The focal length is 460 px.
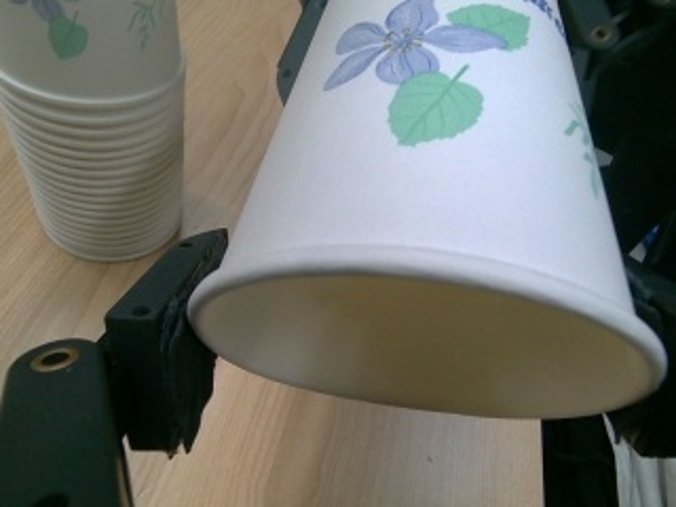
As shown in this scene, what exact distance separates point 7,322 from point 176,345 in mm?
186

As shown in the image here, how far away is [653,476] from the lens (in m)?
0.23

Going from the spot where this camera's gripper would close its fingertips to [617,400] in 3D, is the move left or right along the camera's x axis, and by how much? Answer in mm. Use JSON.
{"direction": "right", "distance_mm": 34}

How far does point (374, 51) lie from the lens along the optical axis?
7.3cm

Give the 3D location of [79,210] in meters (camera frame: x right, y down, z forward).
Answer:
(-0.118, -0.020, 0.208)

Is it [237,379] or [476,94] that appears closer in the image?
[476,94]

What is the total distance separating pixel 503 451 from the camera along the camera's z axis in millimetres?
239

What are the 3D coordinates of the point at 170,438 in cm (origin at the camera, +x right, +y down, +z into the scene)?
(-2.8, 3.1, 7.6)

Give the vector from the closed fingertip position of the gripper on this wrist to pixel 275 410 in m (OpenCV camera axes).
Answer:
(-0.040, 0.073, 0.108)

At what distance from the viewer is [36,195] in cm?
21.4

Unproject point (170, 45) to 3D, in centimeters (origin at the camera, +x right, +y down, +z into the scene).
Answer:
(-6.4, -7.9, 17.4)

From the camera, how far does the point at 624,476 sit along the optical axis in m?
0.23

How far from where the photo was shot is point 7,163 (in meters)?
0.26

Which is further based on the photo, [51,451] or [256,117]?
[256,117]

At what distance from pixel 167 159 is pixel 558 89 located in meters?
0.18

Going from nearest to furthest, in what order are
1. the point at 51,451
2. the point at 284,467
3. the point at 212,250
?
the point at 51,451
the point at 212,250
the point at 284,467

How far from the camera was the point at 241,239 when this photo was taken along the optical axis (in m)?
0.07

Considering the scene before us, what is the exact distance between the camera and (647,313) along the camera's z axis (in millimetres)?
74

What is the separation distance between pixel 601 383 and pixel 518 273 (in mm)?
34

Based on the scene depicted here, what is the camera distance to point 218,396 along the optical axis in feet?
0.71

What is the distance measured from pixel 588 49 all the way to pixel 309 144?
0.369 feet

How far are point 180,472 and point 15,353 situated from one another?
0.09m

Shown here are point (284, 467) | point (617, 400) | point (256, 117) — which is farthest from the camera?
point (256, 117)

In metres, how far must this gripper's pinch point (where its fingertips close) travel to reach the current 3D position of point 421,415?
0.15

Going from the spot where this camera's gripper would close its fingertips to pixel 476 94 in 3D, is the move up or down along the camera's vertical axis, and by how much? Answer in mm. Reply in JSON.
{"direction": "up", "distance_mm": 25}

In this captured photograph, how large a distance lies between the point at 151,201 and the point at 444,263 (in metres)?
0.20

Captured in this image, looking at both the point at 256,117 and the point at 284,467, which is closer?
the point at 284,467
